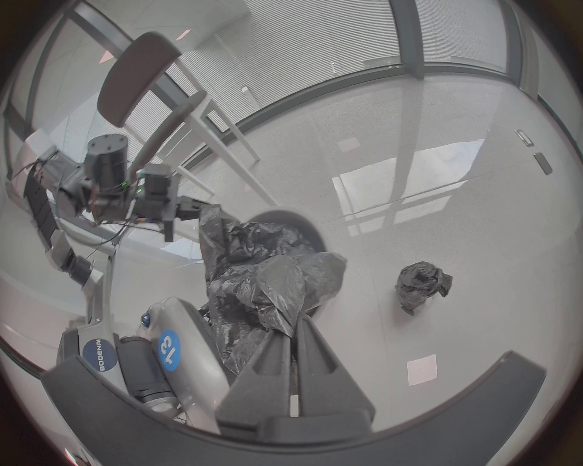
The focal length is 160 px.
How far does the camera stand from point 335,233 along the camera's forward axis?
46.2cm

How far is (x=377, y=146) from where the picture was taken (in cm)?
51.2

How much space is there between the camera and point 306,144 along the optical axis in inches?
26.61

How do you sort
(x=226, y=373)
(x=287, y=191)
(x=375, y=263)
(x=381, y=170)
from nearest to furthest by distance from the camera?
1. (x=226, y=373)
2. (x=375, y=263)
3. (x=381, y=170)
4. (x=287, y=191)

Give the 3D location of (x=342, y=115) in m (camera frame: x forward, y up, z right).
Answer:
(0.664, 0.607, 0.262)

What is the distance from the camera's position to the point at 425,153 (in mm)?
415

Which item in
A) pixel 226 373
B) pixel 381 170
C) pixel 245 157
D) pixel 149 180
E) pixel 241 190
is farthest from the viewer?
pixel 245 157

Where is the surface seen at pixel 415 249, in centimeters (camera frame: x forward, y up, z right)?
(34.6, -4.0, 32.6)

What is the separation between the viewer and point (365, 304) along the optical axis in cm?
35.7

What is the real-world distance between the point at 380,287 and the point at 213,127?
1.36 m

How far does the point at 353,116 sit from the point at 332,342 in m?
0.93

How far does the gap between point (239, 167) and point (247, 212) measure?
0.28 meters

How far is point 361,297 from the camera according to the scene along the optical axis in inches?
14.48

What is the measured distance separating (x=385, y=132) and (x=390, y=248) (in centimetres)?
49.6

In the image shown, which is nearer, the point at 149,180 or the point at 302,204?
the point at 149,180

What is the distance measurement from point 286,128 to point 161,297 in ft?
4.09

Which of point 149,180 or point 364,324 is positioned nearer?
point 149,180

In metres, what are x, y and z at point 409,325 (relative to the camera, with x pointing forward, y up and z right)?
(0.291, -0.220, 0.286)

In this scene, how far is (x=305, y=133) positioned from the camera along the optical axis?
2.350ft

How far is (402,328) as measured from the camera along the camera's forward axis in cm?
29.5

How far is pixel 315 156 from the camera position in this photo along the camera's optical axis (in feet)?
2.04

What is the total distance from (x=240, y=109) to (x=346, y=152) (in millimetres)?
880
